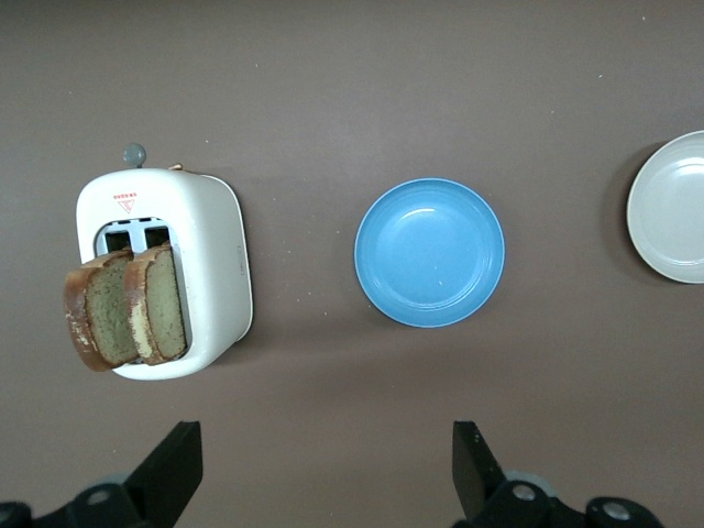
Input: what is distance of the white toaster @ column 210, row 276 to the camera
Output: 45.1 centimeters
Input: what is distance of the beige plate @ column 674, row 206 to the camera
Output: 55.6 centimeters
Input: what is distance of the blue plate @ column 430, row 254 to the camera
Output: 58.0 centimeters
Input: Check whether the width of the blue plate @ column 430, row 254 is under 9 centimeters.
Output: no
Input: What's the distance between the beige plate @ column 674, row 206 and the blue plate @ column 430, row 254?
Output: 32.5 centimeters
